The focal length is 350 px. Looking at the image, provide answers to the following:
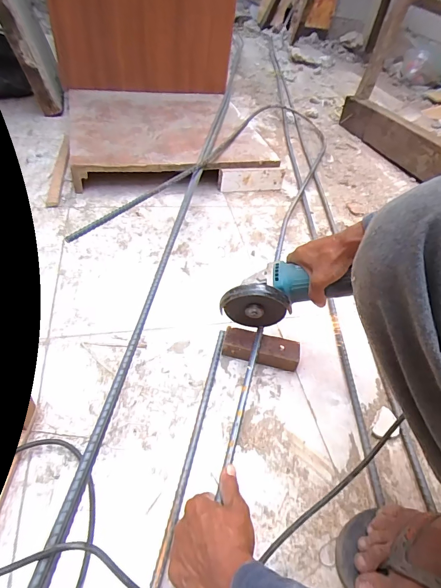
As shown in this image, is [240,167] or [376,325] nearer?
[376,325]

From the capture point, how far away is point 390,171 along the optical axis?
4.038 ft

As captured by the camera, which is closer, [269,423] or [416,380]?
[416,380]

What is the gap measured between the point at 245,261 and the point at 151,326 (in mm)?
276

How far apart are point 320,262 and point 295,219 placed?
1.512ft

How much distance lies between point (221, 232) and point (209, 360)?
0.381m

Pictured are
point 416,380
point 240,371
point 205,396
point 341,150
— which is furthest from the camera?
point 341,150

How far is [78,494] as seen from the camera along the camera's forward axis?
36.7 cm

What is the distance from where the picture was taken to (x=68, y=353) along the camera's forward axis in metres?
0.573

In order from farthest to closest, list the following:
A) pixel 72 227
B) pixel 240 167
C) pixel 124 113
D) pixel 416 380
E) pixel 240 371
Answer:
pixel 124 113 → pixel 240 167 → pixel 72 227 → pixel 240 371 → pixel 416 380

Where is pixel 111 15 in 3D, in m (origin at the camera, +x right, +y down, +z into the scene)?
(-0.393, -1.006, 1.278)

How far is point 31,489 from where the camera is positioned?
431 millimetres

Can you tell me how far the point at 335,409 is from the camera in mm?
558

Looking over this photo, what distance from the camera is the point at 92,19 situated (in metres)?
1.300

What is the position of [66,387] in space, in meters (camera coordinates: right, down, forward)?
(-0.231, 0.141, 0.532)

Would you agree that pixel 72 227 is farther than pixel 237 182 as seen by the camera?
No

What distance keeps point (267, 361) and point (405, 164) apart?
1015mm

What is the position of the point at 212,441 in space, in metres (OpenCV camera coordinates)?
(-0.011, 0.207, 0.497)

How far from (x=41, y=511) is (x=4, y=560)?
0.052 m

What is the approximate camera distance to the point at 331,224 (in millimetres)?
939

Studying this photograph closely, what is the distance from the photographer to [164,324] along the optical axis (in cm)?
64.6

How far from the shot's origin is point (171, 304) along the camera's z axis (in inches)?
26.67

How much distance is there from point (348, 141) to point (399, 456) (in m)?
1.202
